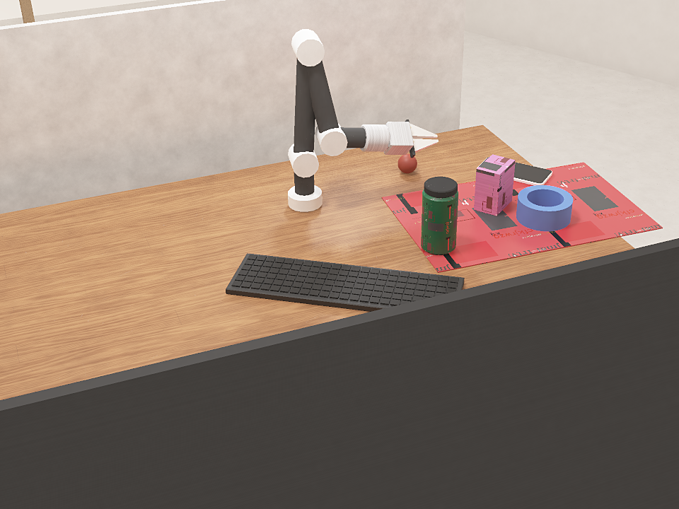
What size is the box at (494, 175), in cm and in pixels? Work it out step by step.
True size ≈ 12.7 cm
Edge pixels: (491, 214), (496, 155)
Apparent size = sqrt((496 - 491)^2 + (214 - 155)^2) = 59 px
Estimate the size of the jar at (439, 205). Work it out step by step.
True size ≈ 15.5 cm
Edge pixels: (438, 254), (441, 177)
Apparent size = sqrt((441 - 438)^2 + (254 - 177)^2) = 77 px
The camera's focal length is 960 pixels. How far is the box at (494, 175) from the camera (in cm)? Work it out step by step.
Distance from the camera = focal length * true size / apparent size = 960 * 12.7 / 59 = 206.6 cm
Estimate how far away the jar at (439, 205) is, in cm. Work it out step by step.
Distance from the camera = focal length * true size / apparent size = 960 * 15.5 / 77 = 193.2 cm
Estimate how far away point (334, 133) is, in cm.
196.0
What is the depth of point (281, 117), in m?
2.385
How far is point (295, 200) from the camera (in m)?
2.056
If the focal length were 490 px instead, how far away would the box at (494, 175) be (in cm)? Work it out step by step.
Distance from the camera = focal length * true size / apparent size = 490 * 12.7 / 59 = 105.5 cm
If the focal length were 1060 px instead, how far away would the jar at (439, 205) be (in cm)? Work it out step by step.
Distance from the camera = focal length * true size / apparent size = 1060 * 15.5 / 77 = 213.4 cm
